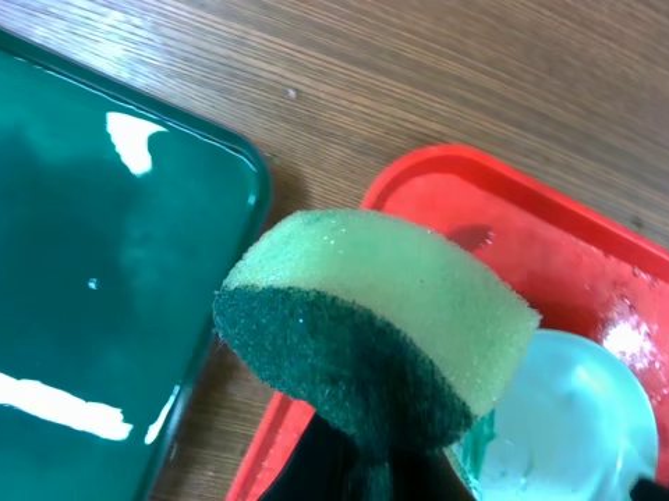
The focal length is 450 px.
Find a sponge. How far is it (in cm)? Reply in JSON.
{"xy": [368, 319], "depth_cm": 6.3}
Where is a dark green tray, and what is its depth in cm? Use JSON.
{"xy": [96, 195], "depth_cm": 22.2}
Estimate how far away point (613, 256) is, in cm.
27.5
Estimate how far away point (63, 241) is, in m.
0.223
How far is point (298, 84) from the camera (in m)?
0.233
